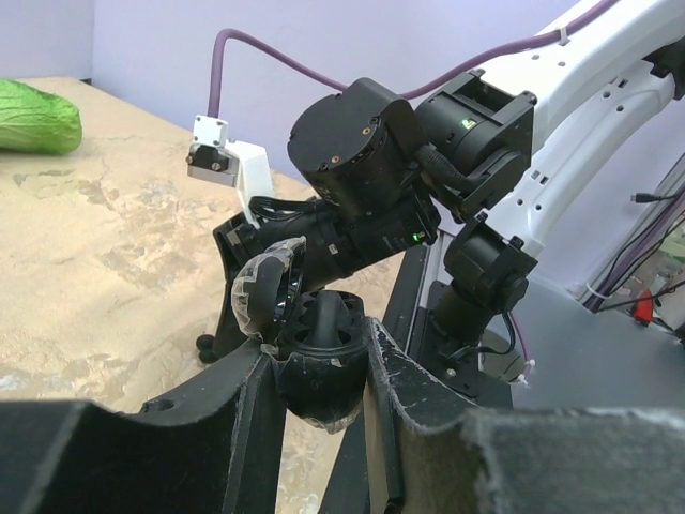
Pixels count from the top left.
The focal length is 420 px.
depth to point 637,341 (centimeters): 68.7
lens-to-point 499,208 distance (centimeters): 42.8
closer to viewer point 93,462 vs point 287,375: point 93,462
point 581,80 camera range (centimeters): 29.7
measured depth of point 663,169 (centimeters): 63.1
